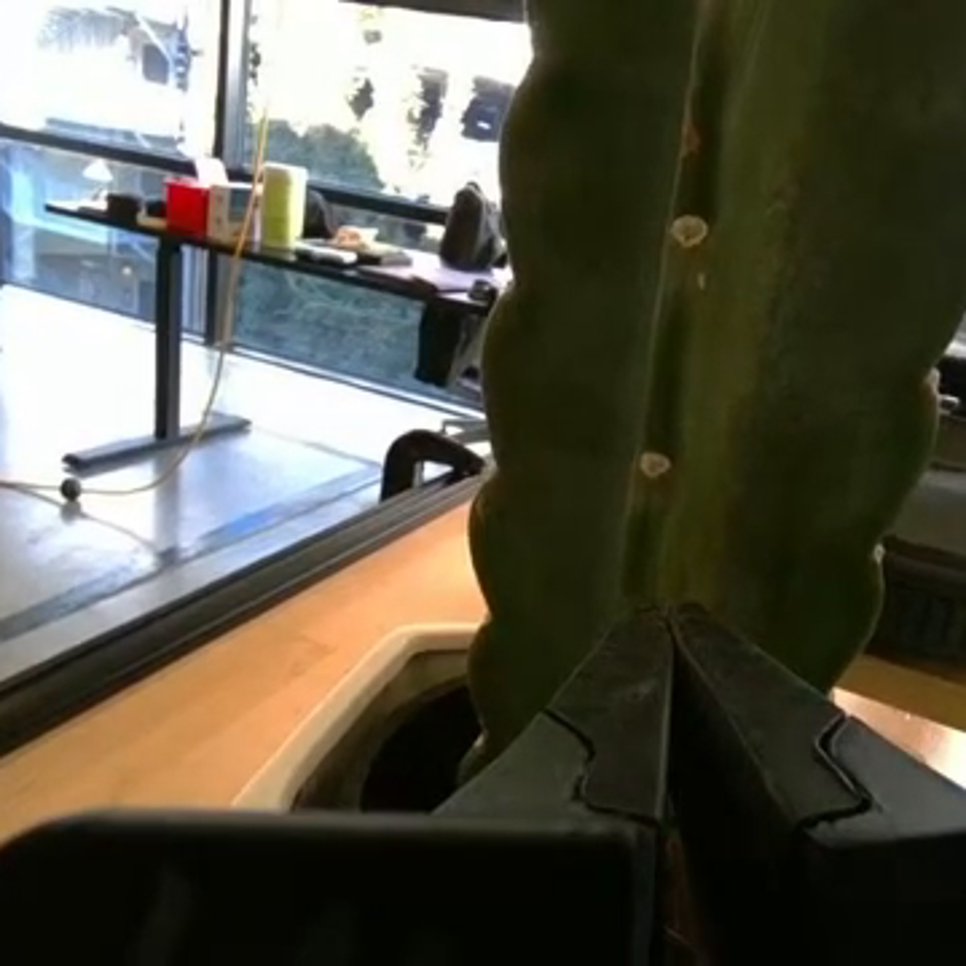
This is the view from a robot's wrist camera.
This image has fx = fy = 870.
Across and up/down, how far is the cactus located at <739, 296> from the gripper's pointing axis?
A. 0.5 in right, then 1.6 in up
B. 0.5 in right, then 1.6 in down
A.
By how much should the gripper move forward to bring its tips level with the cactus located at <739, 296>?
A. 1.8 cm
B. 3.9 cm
A.
